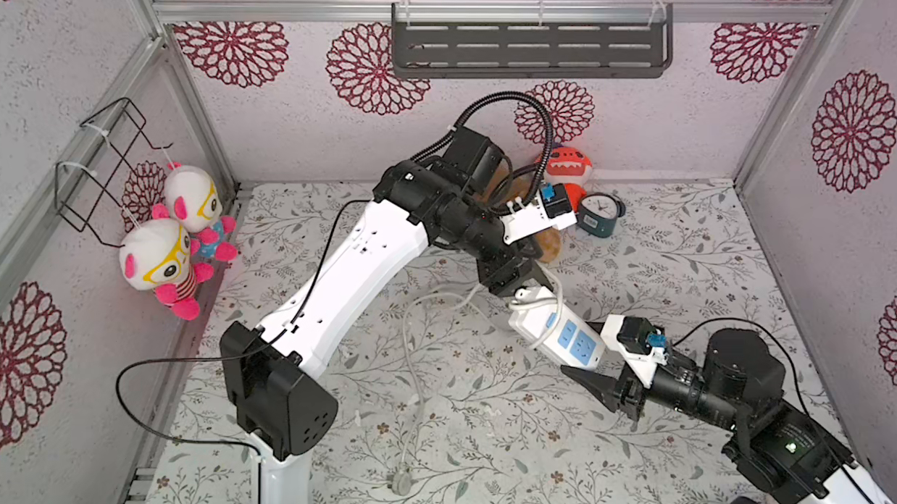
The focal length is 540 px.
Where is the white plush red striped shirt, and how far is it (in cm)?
(155, 255), 86.2 cm
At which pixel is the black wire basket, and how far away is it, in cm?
(88, 182), 76.4 cm
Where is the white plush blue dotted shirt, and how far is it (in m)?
(193, 198), 0.949 m
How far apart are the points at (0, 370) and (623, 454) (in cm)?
86.6
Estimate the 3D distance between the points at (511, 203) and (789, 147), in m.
0.802
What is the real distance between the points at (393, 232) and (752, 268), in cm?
86.1
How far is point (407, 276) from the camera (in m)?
1.082
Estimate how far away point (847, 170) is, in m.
0.952
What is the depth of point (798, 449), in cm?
52.2
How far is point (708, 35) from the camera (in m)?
1.010
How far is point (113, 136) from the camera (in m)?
0.818
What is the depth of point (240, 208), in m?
1.229
